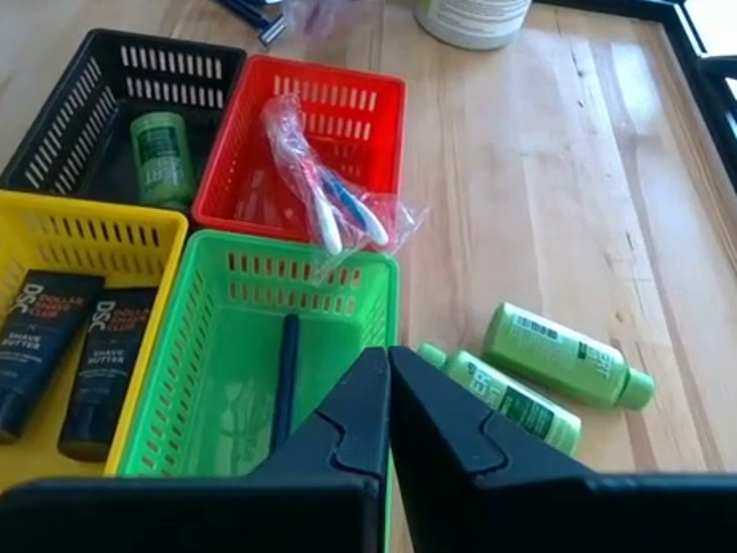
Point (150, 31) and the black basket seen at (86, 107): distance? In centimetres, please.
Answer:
Looks like 14.3 centimetres.
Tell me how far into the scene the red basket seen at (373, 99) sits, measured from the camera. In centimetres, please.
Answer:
37.6 centimetres, roughly.
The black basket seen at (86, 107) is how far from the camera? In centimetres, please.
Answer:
About 34.7 centimetres.
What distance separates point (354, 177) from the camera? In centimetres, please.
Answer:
Roughly 38.7 centimetres.
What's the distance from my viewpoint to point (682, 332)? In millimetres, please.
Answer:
Approximately 358 millimetres.
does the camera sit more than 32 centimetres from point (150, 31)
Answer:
Yes
